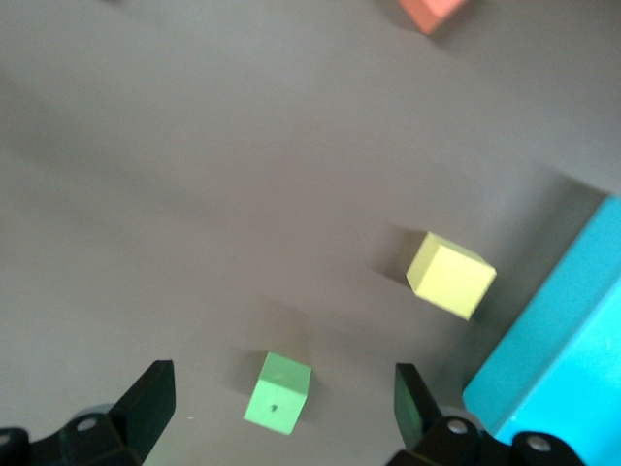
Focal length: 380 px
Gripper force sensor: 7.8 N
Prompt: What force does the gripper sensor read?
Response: 7.8 N

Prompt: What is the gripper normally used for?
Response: It is used to grasp and hold objects.

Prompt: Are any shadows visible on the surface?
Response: Yes, there are.

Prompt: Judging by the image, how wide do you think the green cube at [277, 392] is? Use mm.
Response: roughly 61 millimeters

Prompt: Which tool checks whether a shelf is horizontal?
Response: A spirit level

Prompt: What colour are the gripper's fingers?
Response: Black

